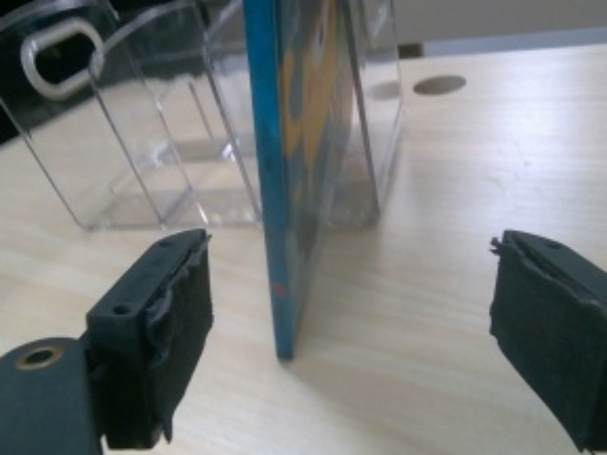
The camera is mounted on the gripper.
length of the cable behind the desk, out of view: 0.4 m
Q: Distance of the rack at [127, 133] relative to the surface at [450, 248]? (in cm) Format: JSON
A: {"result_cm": 23.0}
Q: Please compare the surface at [246, 219] and the surface at [450, 248] and say which is nearer to the camera. Format: JSON
A: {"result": "surface at [450, 248]"}
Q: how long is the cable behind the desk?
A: 0.4 m
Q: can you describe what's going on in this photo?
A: a thin blue-edged item, maybe a book or case, stands upright on a light wood-look surface between two dark gripper fingers. behind it is a clear plastic container with dividers and an oval handle hole on the left. there's also a round dark spot or hole in the surface farther back.
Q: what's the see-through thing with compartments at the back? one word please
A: organizer
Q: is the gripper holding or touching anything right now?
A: no, nothing yet
